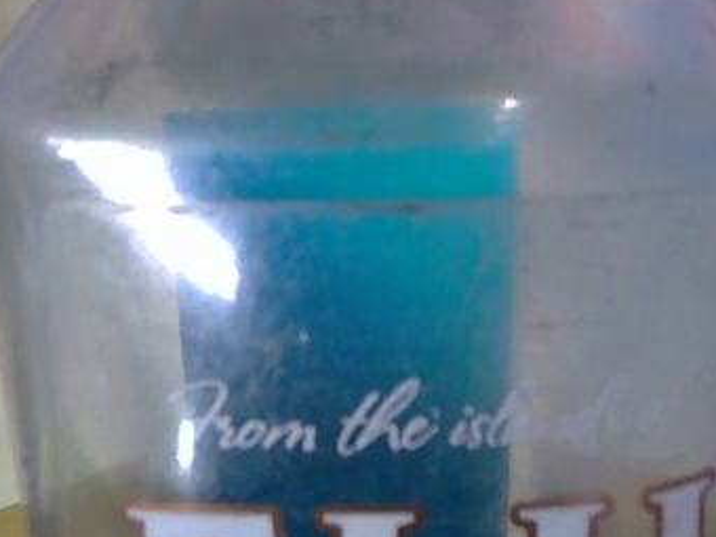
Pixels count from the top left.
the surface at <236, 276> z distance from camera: 0.053 m.
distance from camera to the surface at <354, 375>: 0.054 m.
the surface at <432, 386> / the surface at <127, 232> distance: 0.022 m.
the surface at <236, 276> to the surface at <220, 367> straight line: 0.006 m.
